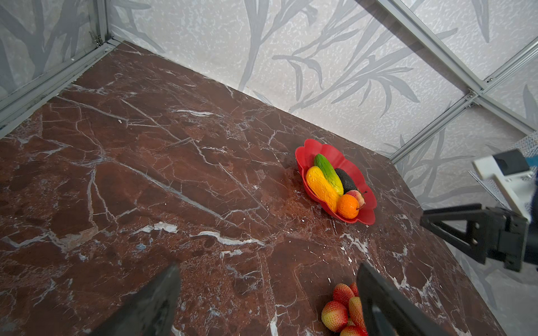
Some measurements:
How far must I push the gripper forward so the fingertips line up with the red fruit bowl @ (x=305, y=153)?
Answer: 41.7 centimeters
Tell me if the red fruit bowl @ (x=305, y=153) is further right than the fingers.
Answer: yes
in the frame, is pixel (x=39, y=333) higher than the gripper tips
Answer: no
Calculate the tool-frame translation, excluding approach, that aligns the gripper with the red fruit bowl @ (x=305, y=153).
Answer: 10.9 centimeters to the right; 11.2 centimeters down
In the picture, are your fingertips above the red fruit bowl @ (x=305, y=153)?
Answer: no
